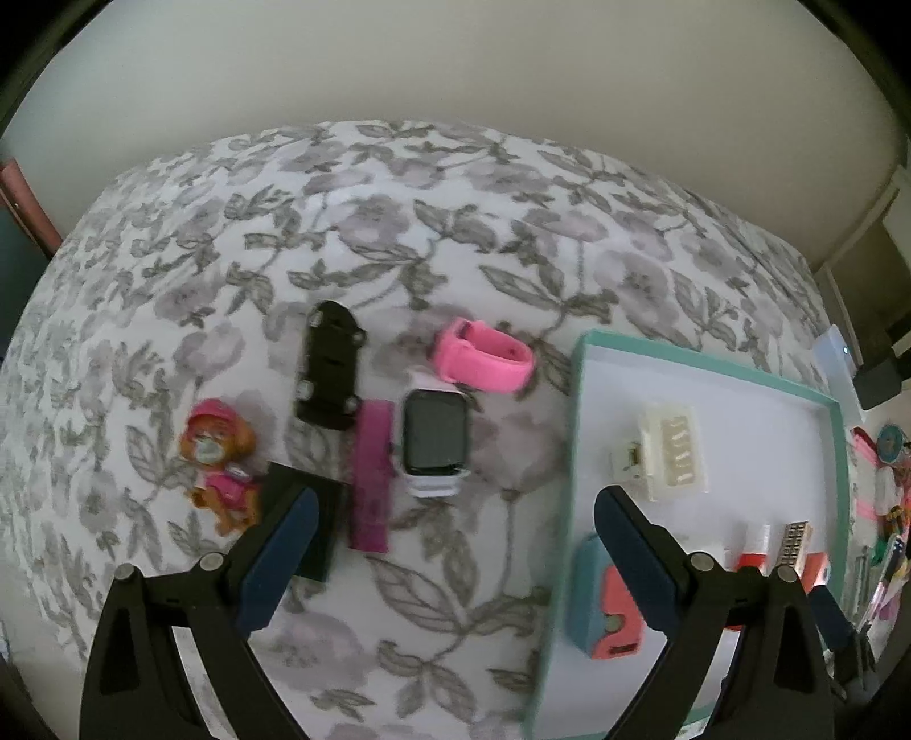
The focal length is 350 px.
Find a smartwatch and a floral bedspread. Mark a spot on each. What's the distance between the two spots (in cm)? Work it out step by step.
Smartwatch: pixel (476, 356), depth ≈ 15.5 cm
Floral bedspread: pixel (178, 294), depth ≈ 22.5 cm
Offset across the image ≈ 25.7 cm
Depth offset = 22.5 − 15.5 = 7.0 cm
Distance = √(offset across the image² + depth offset²) = √(25.7² + 7.0²) = 26.6 cm
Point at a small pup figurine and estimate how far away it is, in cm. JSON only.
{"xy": [216, 438], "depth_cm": 15.7}
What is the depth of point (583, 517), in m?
0.173
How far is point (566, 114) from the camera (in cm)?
30.2
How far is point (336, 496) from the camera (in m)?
0.150
